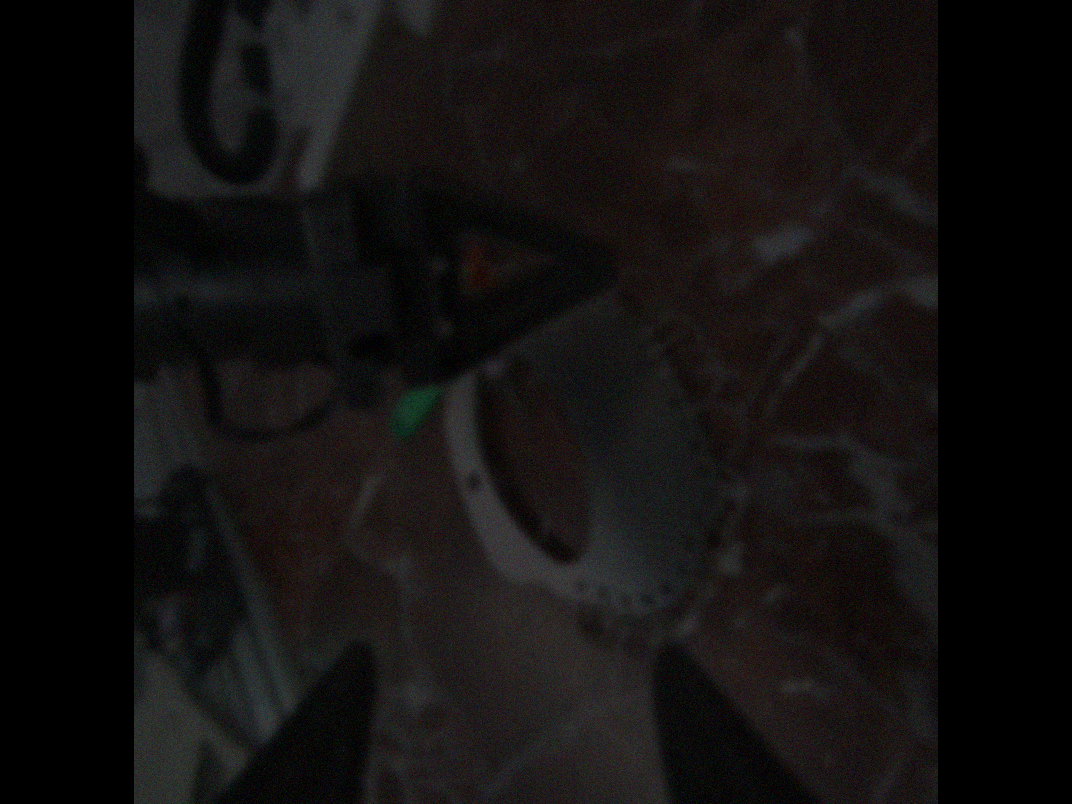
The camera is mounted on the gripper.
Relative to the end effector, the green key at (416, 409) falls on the left.
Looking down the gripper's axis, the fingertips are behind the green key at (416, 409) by 199 millimeters.
